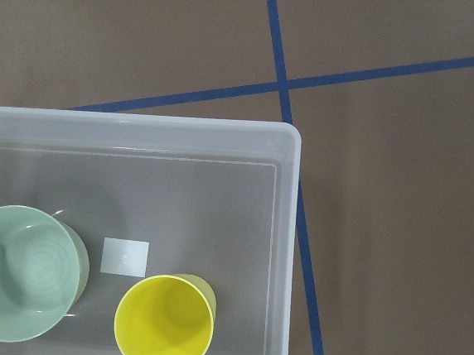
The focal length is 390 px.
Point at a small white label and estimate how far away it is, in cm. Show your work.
Position in the image: (125, 255)
Edges: (101, 255), (147, 260)
Size in pixels = √((147 − 101)² + (260 − 255)²) = 46 px
True size ≈ 4.6 cm
Distance from the camera = focal length × true size ÷ size in pixels = 390 × 4.6 ÷ 46 = 39.0 cm
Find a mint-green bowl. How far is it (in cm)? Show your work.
Position in the image: (37, 273)
Edges: (44, 213), (44, 333)
Size in pixels = 333 − 213 = 120 px
True size ≈ 11.3 cm
Distance from the camera = focal length × true size ÷ size in pixels = 390 × 11.3 ÷ 120 = 36.7 cm
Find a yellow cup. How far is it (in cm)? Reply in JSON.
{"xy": [164, 323], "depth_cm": 36.5}
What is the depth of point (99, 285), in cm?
38.6
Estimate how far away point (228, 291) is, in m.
0.382
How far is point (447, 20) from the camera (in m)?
0.397
